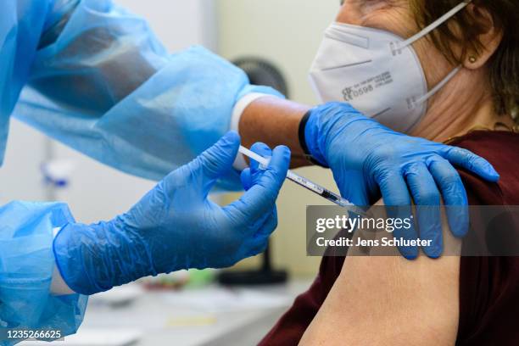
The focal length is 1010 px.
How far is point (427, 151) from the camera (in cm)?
77.7
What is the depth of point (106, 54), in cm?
105.3
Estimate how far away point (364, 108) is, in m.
0.91
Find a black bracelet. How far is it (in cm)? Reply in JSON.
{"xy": [304, 140], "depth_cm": 95.8}
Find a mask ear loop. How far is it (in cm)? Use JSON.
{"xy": [438, 86], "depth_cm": 86.8}
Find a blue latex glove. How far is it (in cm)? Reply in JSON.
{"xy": [175, 226], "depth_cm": 77.4}
